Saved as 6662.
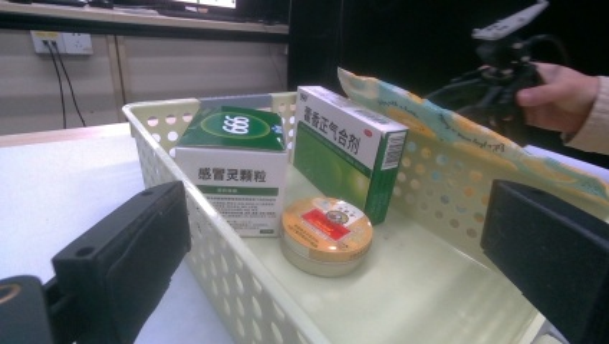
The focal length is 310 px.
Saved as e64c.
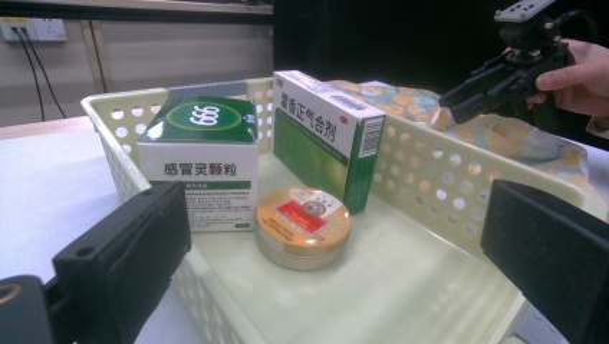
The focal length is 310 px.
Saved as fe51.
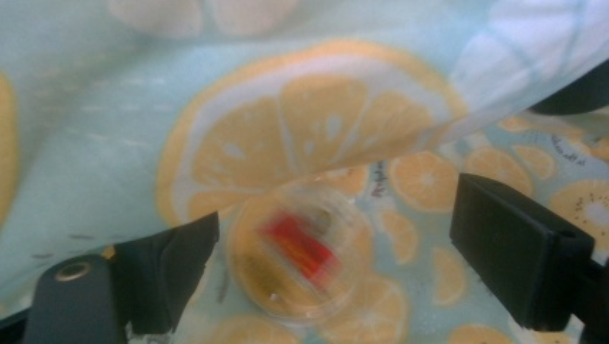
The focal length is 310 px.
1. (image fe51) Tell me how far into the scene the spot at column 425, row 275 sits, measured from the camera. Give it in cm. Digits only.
17.4
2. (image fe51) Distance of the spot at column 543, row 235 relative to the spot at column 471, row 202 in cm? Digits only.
2.1
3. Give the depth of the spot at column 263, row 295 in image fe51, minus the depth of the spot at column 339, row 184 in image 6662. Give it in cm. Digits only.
-13.8
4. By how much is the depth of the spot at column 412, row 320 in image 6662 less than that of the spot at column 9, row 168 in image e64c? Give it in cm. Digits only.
8.7
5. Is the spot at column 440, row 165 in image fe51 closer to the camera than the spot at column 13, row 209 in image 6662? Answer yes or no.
Yes
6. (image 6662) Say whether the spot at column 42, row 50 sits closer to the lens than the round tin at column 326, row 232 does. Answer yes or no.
No
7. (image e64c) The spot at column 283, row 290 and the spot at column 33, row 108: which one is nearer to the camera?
spot at column 283, row 290
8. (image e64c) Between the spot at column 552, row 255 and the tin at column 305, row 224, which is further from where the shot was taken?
tin at column 305, row 224
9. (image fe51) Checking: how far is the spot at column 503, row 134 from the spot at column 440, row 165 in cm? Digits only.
6.9
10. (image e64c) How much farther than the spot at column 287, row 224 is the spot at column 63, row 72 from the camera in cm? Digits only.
98.3
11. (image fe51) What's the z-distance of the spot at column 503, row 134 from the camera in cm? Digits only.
23.8
